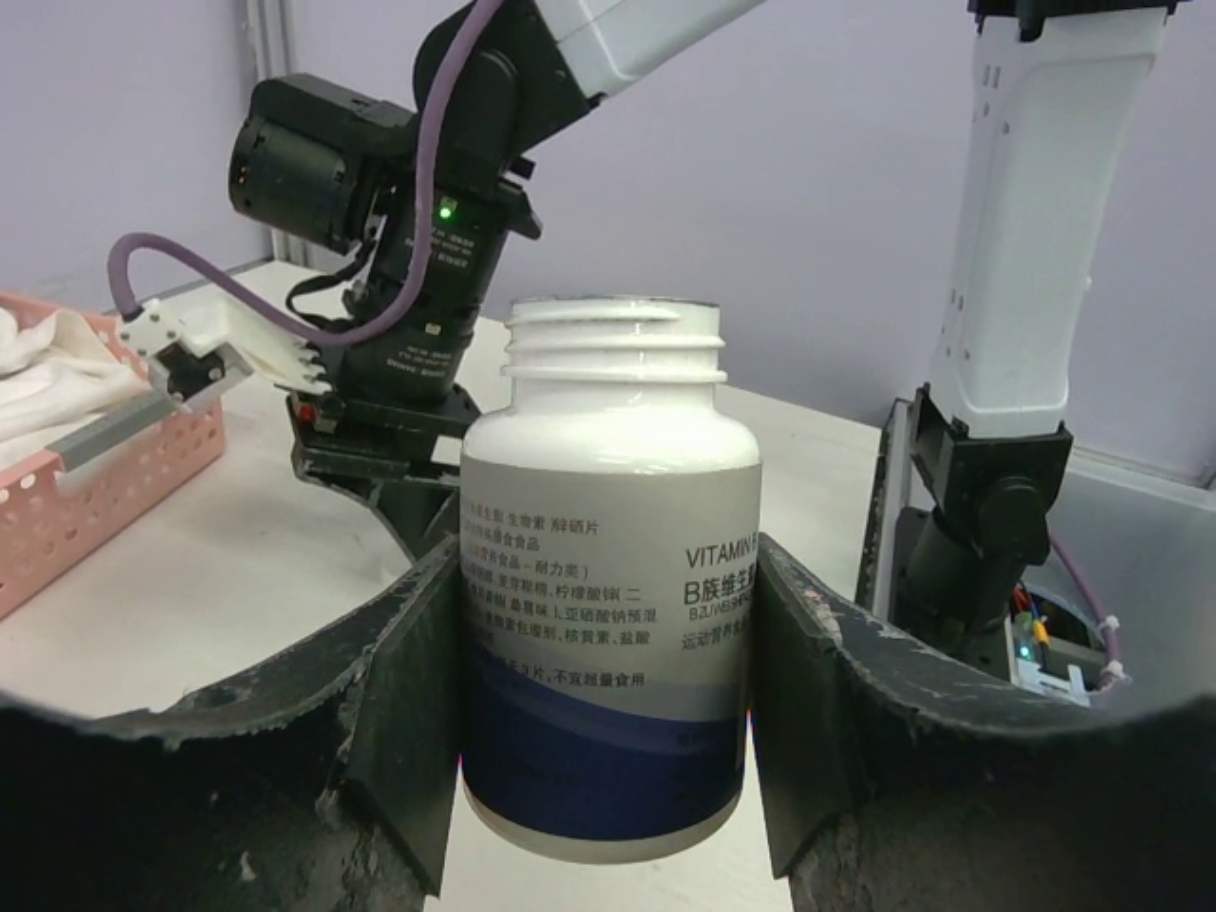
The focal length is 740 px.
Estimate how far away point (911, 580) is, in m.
0.476
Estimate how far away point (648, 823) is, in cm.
10.7
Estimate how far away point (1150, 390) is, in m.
0.652
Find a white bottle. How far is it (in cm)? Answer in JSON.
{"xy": [610, 493], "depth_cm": 10.1}
